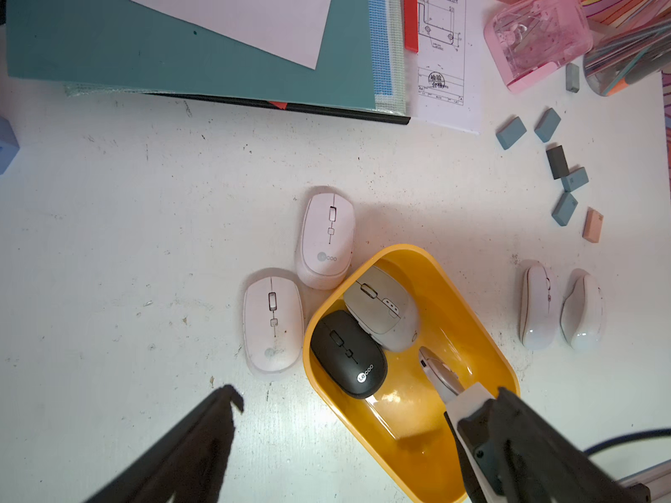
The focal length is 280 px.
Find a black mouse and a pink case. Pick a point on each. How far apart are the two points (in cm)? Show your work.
Black mouse: at (349, 355), depth ≈ 29.9 cm
Pink case: at (537, 34), depth ≈ 41.8 cm
Difference in the image plane ≈ 48.9 cm
Depth difference = 41.8 − 29.9 = 11.9 cm
Distance = √(difference in the image plane² + depth difference²) = √(48.9² + 11.9²) = 50.3 cm
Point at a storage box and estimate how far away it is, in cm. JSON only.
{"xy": [397, 423], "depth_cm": 34.0}
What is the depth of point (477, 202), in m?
0.39
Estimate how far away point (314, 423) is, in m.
0.31
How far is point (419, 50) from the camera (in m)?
0.37
